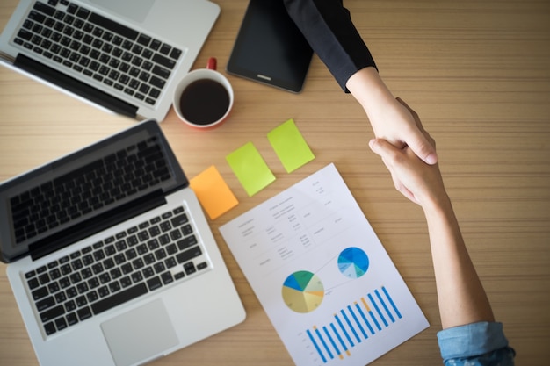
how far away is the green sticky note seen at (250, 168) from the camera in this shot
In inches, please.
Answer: roughly 43.4 inches
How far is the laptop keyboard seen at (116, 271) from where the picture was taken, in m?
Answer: roughly 1.044 meters
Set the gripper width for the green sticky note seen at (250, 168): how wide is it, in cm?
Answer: roughly 5.1 centimeters
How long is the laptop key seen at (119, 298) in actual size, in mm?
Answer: roughly 91 millimeters
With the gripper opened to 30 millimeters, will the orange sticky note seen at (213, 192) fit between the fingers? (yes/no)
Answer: no
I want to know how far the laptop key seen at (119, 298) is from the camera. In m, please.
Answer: roughly 1.039 meters
